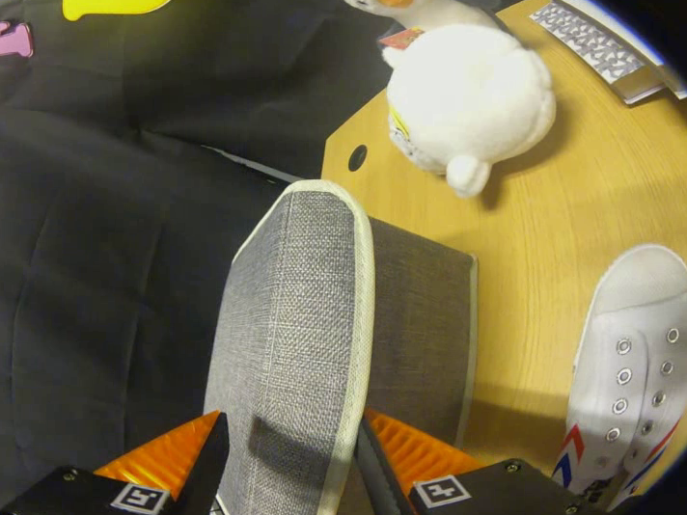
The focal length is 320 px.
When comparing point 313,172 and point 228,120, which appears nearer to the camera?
point 228,120

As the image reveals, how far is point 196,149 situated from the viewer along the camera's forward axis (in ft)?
3.106

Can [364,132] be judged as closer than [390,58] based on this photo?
No

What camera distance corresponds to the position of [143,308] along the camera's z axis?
77.3 centimetres

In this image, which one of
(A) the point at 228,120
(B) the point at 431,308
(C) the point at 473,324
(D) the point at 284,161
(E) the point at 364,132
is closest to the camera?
(B) the point at 431,308

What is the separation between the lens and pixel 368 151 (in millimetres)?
554

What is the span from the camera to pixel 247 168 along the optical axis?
103.0 cm

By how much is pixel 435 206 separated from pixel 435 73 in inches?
7.04

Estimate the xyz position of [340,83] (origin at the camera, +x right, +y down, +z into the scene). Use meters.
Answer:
(0.012, -0.430, 0.586)

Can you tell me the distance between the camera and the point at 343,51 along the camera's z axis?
0.487 meters

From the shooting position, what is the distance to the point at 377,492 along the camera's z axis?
76mm

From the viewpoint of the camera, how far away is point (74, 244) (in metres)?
0.702

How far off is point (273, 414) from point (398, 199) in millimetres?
361

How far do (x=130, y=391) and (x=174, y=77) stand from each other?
39.23 inches

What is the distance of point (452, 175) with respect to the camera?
9.94 inches

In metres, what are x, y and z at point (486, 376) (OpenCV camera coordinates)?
(0.121, 0.105, 0.221)

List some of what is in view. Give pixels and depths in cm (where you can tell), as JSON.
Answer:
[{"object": "keyboard", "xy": [587, 41]}, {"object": "bench", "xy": [587, 187]}, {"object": "storage box", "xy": [424, 331], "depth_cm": 20.4}, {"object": "white shoe", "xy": [631, 370]}, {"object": "plush penguin", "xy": [460, 80], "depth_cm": 19.7}]

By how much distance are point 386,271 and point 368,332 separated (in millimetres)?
79
